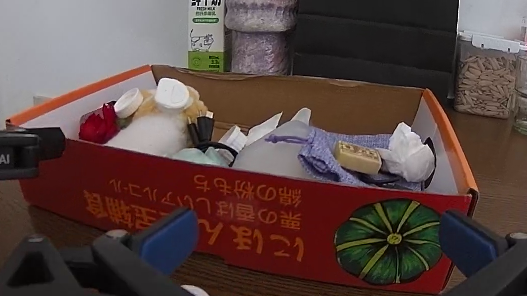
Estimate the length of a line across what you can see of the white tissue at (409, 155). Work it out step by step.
Physical span ~ 3.3 cm
Edge pixels: (394, 174), (422, 141)
Span in the image = sqrt((422 - 394)**2 + (174 - 141)**2) = 43 px
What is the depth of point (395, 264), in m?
0.19
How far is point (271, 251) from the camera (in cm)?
20.3
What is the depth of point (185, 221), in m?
0.11
